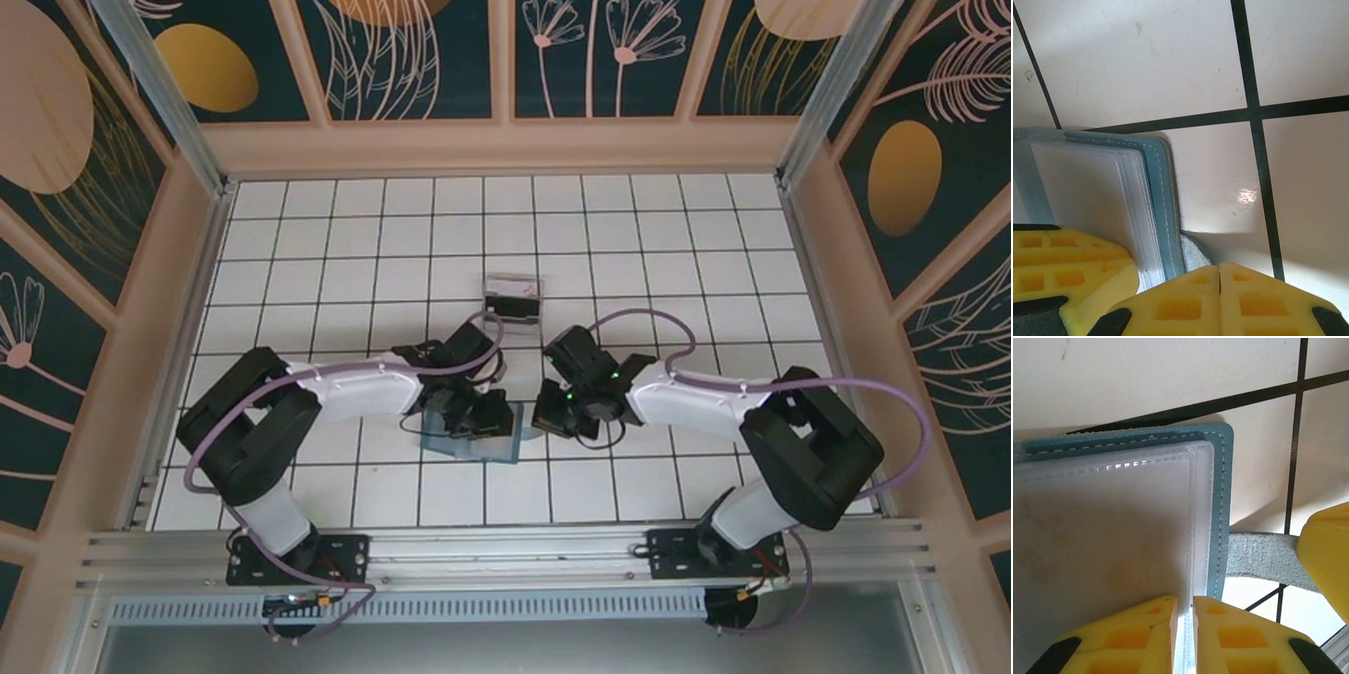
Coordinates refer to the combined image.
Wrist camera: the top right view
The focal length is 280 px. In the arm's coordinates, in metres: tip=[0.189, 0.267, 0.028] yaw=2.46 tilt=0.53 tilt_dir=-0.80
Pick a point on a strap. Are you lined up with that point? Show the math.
Strap: at (1193, 254)
Going straight down, the gripper lands at: (1242, 249)
Gap right in the picture ≈ -0.021 m
Gap up in the picture ≈ -0.008 m
Picture right, in the arm's axes = (cos(yaw), sin(yaw)) = (cos(2.46), sin(2.46)) = (-0.777, 0.630)
Picture up, in the arm's axes = (-sin(yaw), cos(yaw)) = (-0.630, -0.777)
Move = gap right * picture right + gap up * picture up = -0.021 * (-0.777, 0.630) + (-0.008) * (-0.630, -0.777) = (0.021, -0.007) m
New position = tip + move = (0.189, 0.267) + (0.021, -0.007) = (0.210, 0.260) m
Distance to move = sqrt(0.021^2 + (-0.007)^2) = 0.022 m
Lined up (within 0.02 m)? 0.022 >= 0.02, so no
